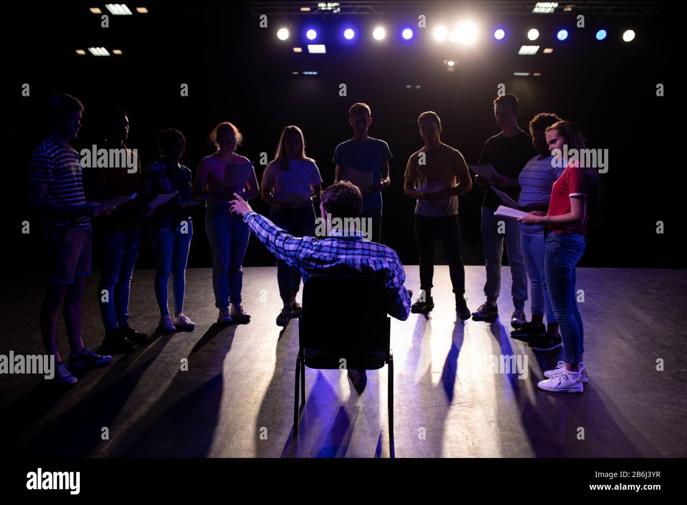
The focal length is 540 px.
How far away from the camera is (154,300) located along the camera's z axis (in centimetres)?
492

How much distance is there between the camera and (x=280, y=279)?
4.30 metres

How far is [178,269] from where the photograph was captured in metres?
3.98

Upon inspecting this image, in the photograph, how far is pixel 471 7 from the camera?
6.35 metres

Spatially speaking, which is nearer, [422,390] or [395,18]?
[422,390]

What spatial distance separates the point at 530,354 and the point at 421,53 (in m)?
4.56

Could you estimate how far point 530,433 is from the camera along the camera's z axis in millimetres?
2492

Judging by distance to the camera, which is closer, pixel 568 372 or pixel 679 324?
pixel 568 372

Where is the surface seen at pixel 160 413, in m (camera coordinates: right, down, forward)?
(-0.92, 0.81, 2.71)

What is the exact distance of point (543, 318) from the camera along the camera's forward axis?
4.38m

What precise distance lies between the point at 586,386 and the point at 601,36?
5.09 metres

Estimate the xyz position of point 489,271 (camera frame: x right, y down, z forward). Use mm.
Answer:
(1168, 150, 4305)

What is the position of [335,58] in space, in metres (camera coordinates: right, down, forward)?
(-0.10, -2.59, 7.20)

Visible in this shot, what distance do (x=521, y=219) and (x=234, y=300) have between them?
2306mm

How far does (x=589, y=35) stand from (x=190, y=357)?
595 cm

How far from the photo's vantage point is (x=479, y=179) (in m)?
4.07

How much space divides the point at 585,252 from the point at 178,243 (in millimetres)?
6245

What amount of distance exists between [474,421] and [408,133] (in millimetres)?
7208

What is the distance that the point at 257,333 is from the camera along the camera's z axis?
403cm
